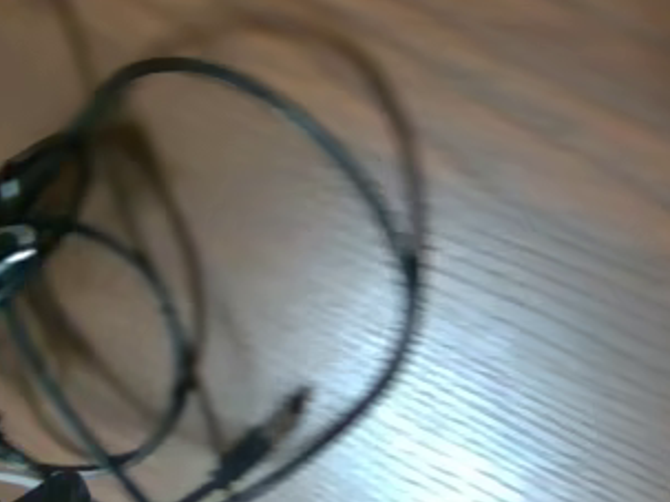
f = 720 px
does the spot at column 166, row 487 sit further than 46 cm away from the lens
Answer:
No.
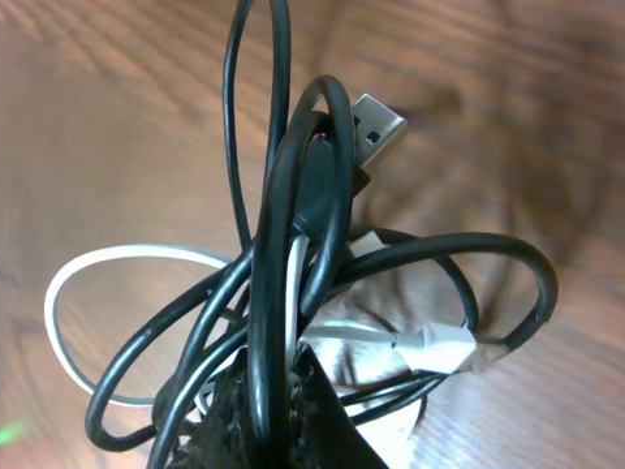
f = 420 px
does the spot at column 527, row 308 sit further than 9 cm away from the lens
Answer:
Yes.
